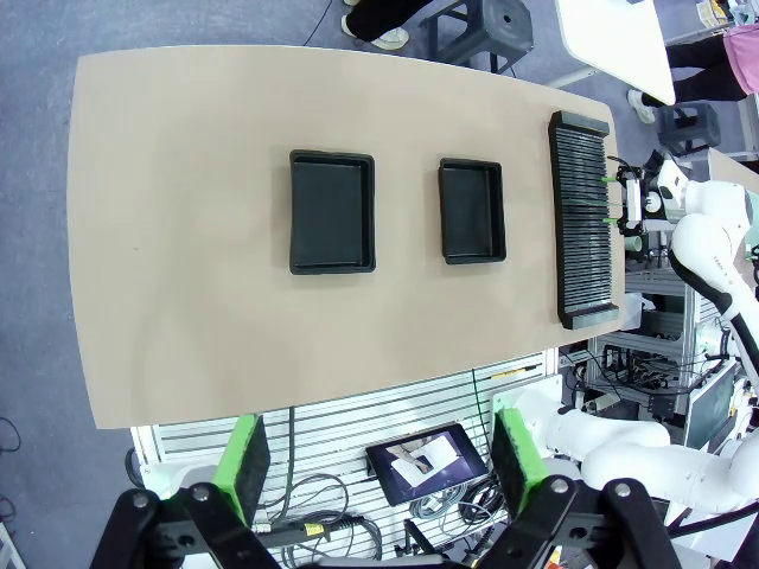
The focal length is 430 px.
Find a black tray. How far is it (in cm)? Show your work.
Location: (470, 183)
Opposite edges: (469, 160), (475, 262)
Size in the image = √((475 - 469)² + (262 - 160)²) = 102 px
Actual size ≈ 18.9 cm
Distance = focal length · actual size / size in the image = 430 · 18.9 / 102 = 79.7 cm
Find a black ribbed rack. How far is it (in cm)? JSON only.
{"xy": [578, 157], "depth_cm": 87.0}
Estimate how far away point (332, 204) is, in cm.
67.7
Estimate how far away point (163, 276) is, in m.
0.58
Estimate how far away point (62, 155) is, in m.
1.14
